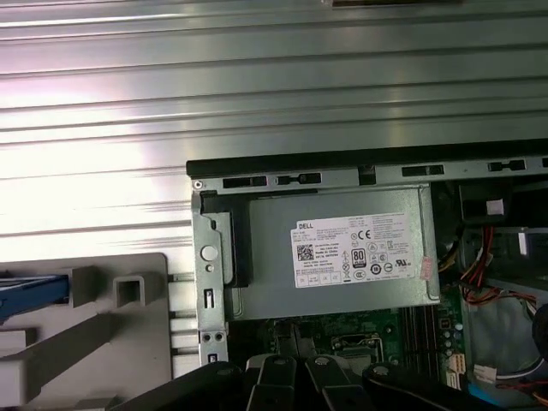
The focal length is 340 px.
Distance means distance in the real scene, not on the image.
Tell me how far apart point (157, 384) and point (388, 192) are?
0.309 meters

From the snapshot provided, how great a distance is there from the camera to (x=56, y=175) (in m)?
0.375

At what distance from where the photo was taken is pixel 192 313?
36.8cm

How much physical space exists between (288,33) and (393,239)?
0.939 feet

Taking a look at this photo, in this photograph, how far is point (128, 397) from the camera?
1.162 ft

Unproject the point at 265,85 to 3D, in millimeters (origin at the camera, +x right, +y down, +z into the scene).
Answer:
(-10, -142, 384)

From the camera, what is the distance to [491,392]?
1.182ft

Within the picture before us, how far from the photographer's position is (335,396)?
92 mm

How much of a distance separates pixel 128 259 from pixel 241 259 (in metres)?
0.209

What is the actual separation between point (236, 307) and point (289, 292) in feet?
0.114

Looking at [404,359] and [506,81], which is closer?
[404,359]

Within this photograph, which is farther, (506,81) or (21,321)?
(506,81)

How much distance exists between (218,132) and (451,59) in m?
0.283

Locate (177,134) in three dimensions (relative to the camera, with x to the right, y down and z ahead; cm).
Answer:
(-10.8, -8.4, 37.9)

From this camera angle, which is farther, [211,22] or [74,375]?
[211,22]

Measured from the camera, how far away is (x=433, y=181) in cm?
21.5

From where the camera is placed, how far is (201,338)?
0.197 m

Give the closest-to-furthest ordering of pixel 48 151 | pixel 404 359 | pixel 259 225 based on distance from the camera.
pixel 259 225
pixel 404 359
pixel 48 151

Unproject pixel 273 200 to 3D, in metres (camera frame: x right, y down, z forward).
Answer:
(0.000, -0.006, 0.217)

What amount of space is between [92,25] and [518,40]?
0.496 m

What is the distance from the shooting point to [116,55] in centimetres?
38.4

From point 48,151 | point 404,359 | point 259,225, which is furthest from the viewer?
point 48,151

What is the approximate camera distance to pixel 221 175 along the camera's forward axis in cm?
20.8
